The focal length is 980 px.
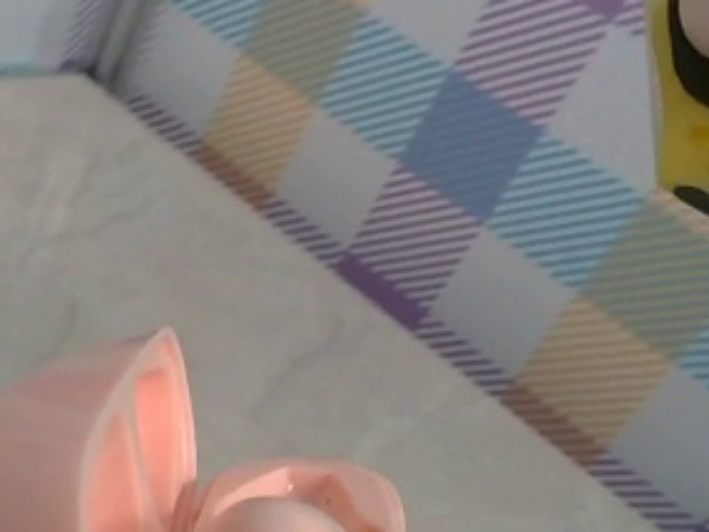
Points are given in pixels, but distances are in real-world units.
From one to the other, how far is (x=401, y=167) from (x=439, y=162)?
3.3 cm

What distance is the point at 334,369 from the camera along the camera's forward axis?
0.647 meters

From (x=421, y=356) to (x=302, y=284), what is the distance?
0.102 metres

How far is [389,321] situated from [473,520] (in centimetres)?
19.5

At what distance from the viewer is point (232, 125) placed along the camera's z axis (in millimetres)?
876

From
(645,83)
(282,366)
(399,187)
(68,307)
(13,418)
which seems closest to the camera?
(13,418)

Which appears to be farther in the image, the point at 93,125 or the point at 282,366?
the point at 93,125

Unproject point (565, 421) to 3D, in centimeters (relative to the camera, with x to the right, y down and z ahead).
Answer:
(16.5, 12.3, 77.6)

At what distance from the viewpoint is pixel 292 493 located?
0.303 ft

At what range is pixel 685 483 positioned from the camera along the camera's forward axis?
0.740 meters

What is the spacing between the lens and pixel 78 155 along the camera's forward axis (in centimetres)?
72.3

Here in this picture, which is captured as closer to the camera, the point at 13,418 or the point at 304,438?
the point at 13,418

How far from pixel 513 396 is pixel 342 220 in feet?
0.675

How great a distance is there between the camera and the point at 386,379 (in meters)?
0.669

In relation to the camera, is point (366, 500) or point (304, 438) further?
point (304, 438)

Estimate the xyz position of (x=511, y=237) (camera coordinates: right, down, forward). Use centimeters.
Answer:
(12.0, -2.1, 77.2)

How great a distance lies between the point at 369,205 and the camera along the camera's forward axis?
827 mm

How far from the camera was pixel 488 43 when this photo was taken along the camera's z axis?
29.66 inches

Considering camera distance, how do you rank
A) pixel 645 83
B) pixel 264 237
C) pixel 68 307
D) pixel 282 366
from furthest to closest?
pixel 264 237 → pixel 645 83 → pixel 282 366 → pixel 68 307

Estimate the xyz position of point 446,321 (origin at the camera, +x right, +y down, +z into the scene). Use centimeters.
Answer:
(7.4, 4.7, 81.1)

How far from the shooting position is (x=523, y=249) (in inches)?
30.28

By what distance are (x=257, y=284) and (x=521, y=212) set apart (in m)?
0.216

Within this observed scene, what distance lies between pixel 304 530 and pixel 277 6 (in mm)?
801
